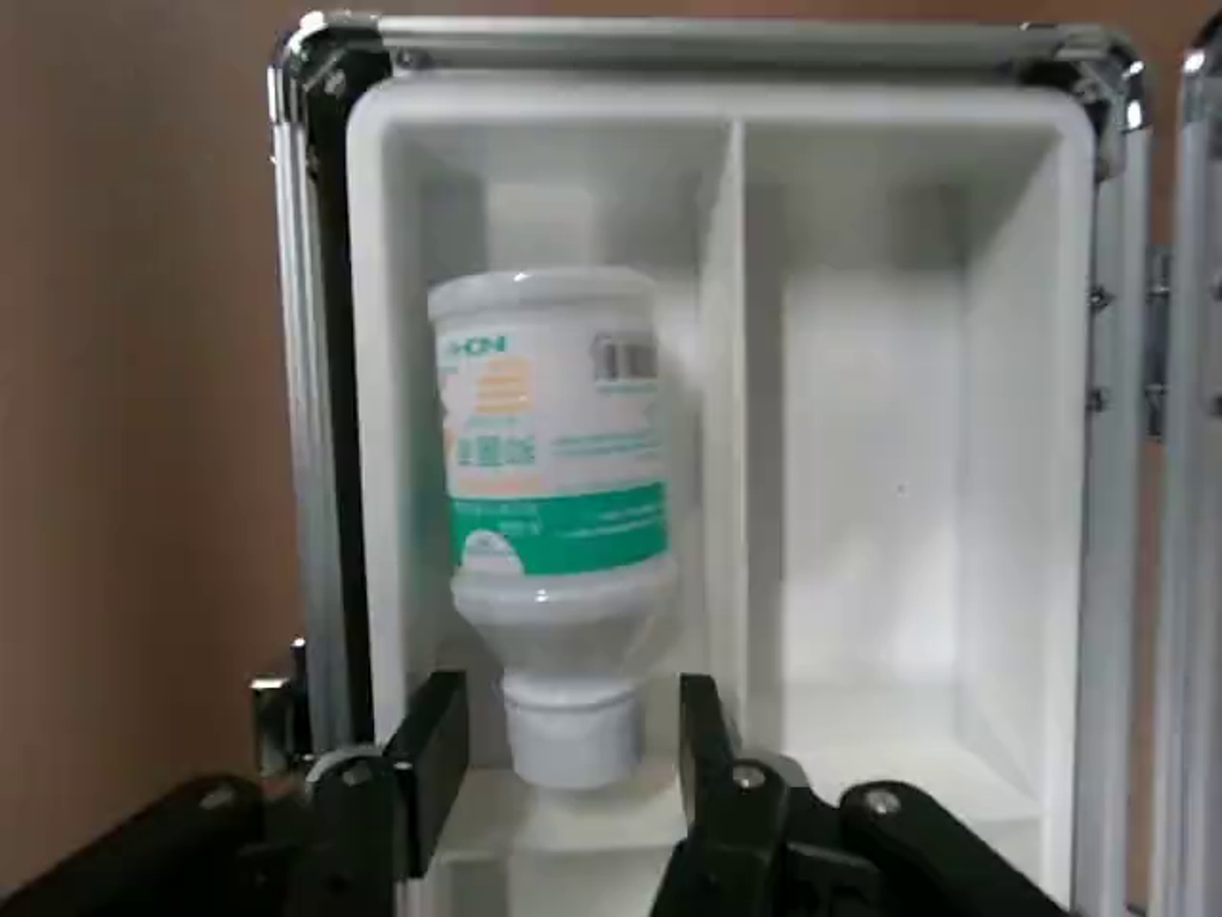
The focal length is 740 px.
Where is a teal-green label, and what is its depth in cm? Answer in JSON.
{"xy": [545, 535], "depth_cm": 13.0}
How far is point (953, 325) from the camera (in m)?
0.177
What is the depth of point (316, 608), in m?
0.134
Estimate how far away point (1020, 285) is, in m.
0.154
